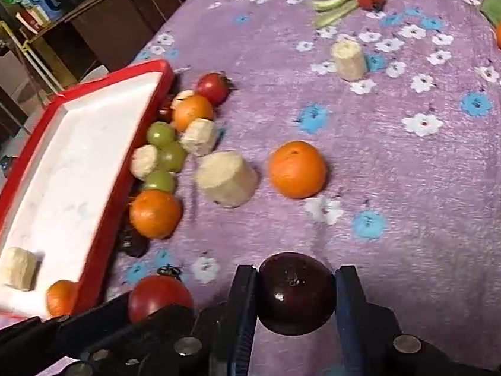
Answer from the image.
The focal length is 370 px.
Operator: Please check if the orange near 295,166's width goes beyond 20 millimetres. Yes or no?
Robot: Yes.
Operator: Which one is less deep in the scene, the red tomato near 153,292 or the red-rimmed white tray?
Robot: red tomato
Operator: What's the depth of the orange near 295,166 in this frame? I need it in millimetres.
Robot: 220
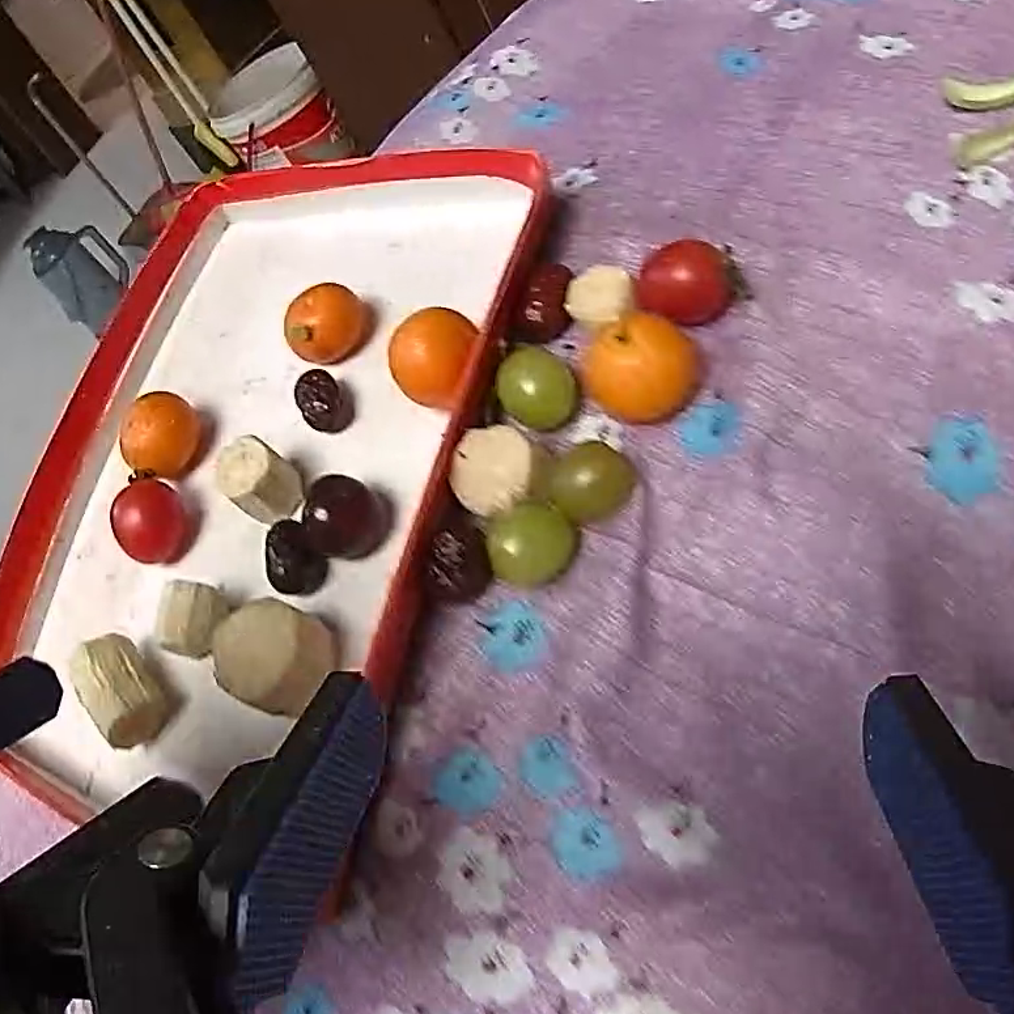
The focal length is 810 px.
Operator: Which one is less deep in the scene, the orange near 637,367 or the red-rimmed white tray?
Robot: orange
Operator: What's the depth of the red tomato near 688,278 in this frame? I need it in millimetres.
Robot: 266
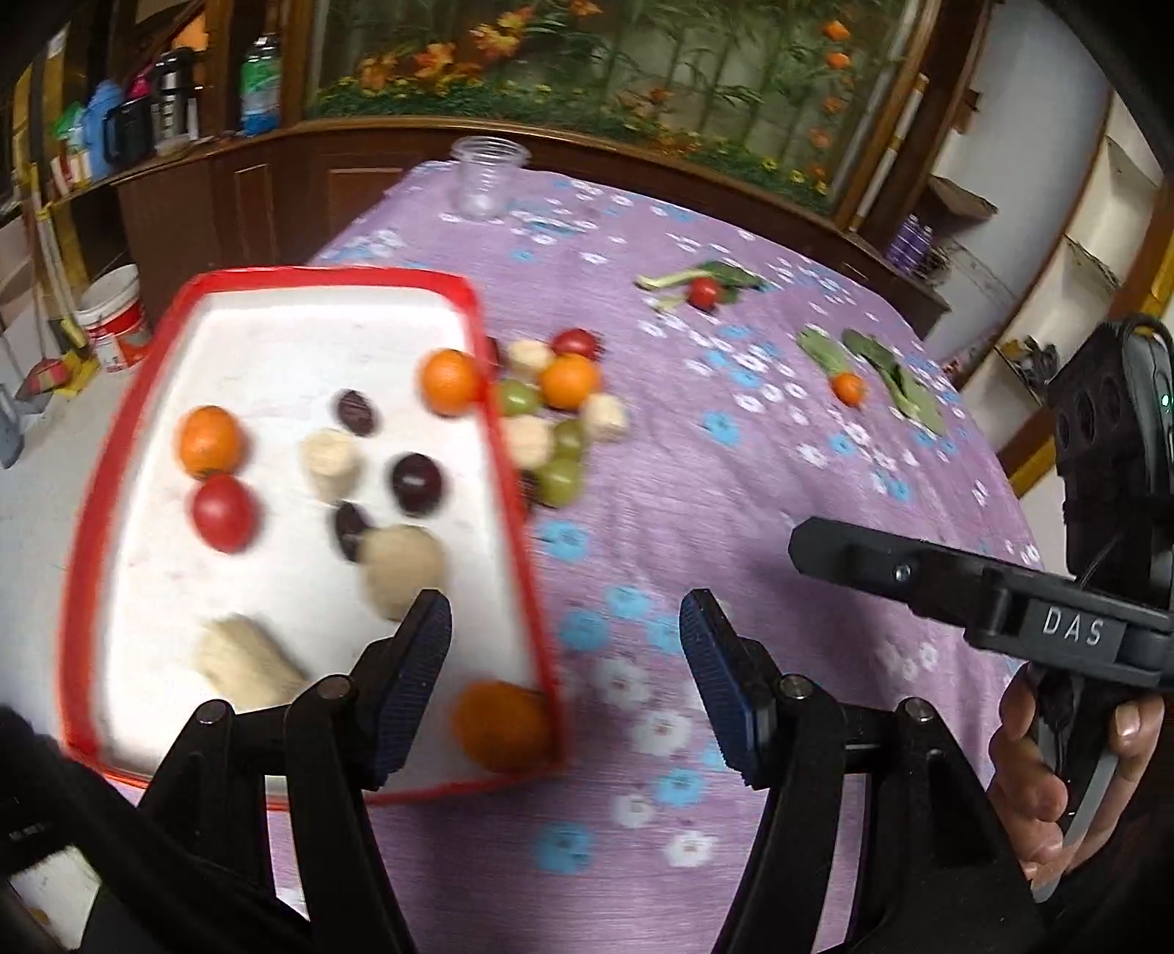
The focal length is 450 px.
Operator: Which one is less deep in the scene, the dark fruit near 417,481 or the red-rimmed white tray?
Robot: dark fruit
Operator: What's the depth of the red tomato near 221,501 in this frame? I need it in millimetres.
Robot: 146
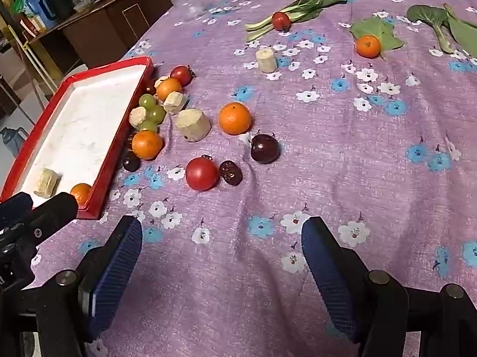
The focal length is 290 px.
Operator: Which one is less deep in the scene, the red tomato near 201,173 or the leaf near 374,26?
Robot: red tomato
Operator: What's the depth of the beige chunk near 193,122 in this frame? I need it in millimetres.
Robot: 320
